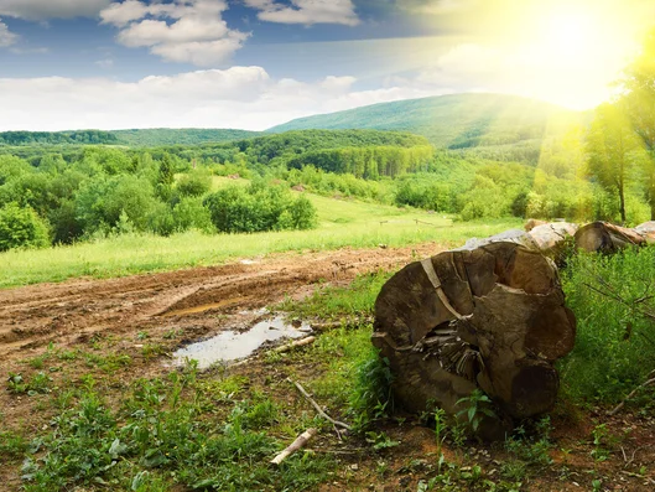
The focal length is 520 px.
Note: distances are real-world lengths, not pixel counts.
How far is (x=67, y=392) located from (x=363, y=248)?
13725 mm

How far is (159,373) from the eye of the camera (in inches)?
280

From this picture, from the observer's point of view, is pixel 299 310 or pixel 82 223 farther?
pixel 82 223

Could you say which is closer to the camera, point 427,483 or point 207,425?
point 427,483

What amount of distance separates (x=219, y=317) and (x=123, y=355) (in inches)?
99.9

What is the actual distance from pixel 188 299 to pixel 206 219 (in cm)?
3134

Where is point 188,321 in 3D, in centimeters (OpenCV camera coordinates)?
(-262, 143, 980)

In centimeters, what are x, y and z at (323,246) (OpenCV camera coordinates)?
(-14, 0, 1953)

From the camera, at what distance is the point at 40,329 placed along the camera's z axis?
9.22 meters

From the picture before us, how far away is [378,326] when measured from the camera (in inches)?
210

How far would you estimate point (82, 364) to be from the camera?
737cm

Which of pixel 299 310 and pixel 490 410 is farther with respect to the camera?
pixel 299 310

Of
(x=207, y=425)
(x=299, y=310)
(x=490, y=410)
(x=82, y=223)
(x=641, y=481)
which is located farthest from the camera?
(x=82, y=223)

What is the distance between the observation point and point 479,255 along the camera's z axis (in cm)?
480

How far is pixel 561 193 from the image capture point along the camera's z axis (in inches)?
1801

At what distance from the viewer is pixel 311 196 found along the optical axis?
7840 centimetres

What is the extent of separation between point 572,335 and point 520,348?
54 centimetres

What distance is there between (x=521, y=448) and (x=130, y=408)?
4103 mm

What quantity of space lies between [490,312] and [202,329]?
6.08 m

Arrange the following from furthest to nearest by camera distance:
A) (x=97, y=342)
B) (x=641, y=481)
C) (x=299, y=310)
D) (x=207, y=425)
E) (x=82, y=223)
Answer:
(x=82, y=223) → (x=299, y=310) → (x=97, y=342) → (x=207, y=425) → (x=641, y=481)

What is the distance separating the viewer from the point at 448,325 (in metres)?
4.89

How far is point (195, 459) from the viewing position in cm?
464

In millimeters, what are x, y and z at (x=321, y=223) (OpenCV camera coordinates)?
(-569, -2054, 47631)
